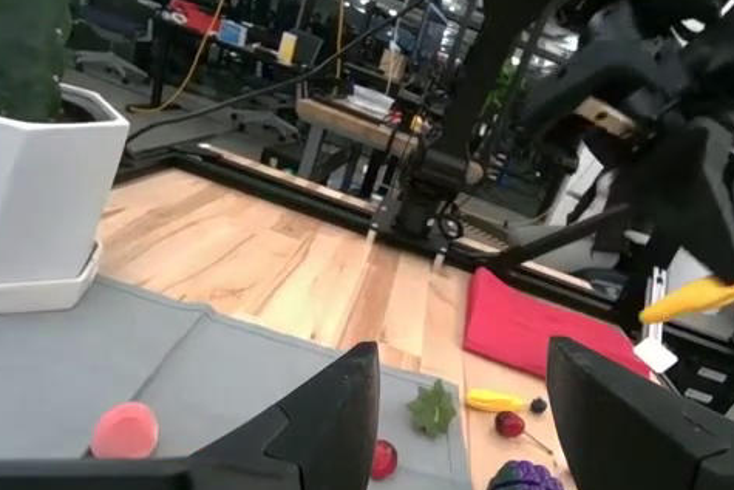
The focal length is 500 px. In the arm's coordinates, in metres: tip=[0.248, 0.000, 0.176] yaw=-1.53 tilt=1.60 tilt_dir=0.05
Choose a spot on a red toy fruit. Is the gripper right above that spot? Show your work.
Red toy fruit: at (387, 456)
Where the gripper would land: below the image
Gap right in the image ≈ 0.030 m
Gap up in the image ≈ 0.174 m
Image right, in the arm's axes = (cos(yaw), sin(yaw)) = (cos(-1.53), sin(-1.53)) = (0.041, -0.999)
Image up, in the arm's axes = (-sin(yaw), cos(yaw)) = (0.999, 0.041)
Move = gap right × image right + gap up × image up = 0.030 × (0.041, -0.999) + 0.174 × (0.999, 0.041) = (0.175, -0.023) m
Target = tip + move = (0.248, 0.000) + (0.175, -0.023) = (0.423, -0.023) m
Length of the move = √(0.175² + (-0.023)²) = 0.177 m
Lined up (within 0.02 m)? 0.177 ≥ 0.02, so no
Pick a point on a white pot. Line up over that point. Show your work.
White pot: at (13, 176)
Where the gripper would land: below the image
Gap right in the image ≈ -0.240 m
Gap up in the image ≈ 0.201 m
Image right, in the arm's axes = (cos(yaw), sin(yaw)) = (cos(-1.53), sin(-1.53)) = (0.041, -0.999)
Image up, in the arm's axes = (-sin(yaw), cos(yaw)) = (0.999, 0.041)
Move = gap right × image right + gap up × image up = -0.240 × (0.041, -0.999) + 0.201 × (0.999, 0.041) = (0.191, 0.248) m
Target = tip + move = (0.248, 0.000) + (0.191, 0.248) = (0.439, 0.248) m
Length of the move = √(0.191² + 0.248²) = 0.313 m
Lined up before the move (within 0.02 m)? 0.313 ≥ 0.02, so no
